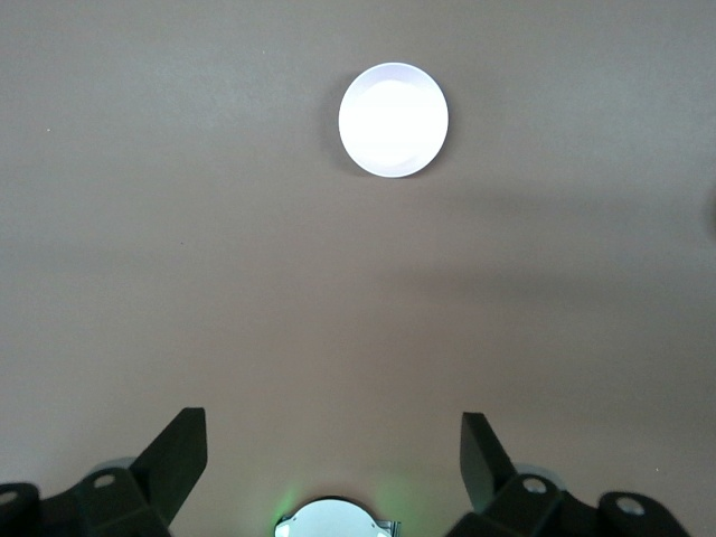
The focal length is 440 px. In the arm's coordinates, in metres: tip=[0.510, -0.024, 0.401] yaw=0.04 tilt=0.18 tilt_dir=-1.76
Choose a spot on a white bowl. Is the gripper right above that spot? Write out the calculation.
White bowl: pixel (393, 119)
Spot straight below the gripper: (365, 238)
Error right in the picture ≈ 0.036 m
Error up in the picture ≈ 0.145 m
Picture right, in the arm's axes = (cos(yaw), sin(yaw)) = (cos(0.04), sin(0.04)) = (0.999, 0.040)
Picture up, in the arm's axes = (-sin(yaw), cos(yaw)) = (-0.040, 0.999)
Move = error right * picture right + error up * picture up = 0.036 * (0.999, 0.040) + 0.145 * (-0.040, 0.999) = (0.030, 0.146) m
New position = tip + move = (0.510, -0.024) + (0.030, 0.146) = (0.540, 0.122) m
Length of the move = sqrt(0.030^2 + 0.146^2) = 0.149 m
Lined up (within 0.02 m)? 0.149 >= 0.02, so no
